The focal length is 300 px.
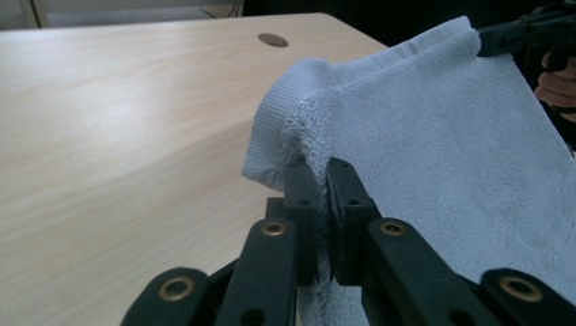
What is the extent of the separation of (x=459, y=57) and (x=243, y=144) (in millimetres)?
217

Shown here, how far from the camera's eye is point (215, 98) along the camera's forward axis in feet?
1.03

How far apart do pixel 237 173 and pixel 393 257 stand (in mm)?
198

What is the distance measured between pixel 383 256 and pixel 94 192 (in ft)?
0.68

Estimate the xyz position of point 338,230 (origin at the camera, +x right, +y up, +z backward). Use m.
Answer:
(0.014, -0.018, -0.081)

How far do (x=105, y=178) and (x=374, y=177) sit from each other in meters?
0.19

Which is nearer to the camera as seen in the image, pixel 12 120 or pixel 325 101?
pixel 325 101

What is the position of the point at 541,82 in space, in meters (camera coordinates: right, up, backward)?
(0.271, 0.087, -0.313)

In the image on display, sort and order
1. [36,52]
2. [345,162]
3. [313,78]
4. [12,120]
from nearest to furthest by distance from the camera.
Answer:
[345,162]
[313,78]
[12,120]
[36,52]

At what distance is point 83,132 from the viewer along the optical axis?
0.23 m

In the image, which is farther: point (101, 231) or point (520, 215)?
point (520, 215)

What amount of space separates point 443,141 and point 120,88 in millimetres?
299

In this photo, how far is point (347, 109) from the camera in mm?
187

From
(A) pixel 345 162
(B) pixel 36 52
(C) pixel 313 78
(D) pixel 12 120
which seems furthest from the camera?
(B) pixel 36 52

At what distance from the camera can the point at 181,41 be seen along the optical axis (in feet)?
1.26

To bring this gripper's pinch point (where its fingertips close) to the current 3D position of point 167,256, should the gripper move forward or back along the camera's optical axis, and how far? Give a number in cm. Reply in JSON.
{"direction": "forward", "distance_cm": 7.1}

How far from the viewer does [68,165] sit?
21.0cm

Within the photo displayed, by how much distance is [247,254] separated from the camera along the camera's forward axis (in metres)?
0.06

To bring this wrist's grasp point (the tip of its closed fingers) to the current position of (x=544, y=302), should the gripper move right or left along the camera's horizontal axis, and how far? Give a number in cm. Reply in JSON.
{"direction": "right", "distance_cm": 3.7}

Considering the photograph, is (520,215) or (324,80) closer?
(324,80)

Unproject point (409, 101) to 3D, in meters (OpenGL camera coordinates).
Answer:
(0.097, 0.050, -0.235)

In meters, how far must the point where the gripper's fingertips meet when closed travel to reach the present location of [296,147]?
0.02

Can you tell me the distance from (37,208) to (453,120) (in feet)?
1.04

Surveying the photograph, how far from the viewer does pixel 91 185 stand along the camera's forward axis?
0.670 feet

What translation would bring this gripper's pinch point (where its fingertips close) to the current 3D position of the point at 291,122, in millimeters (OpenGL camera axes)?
(-8, 25, -15)

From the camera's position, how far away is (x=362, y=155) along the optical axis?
0.617 ft

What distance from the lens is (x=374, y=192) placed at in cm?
18.7
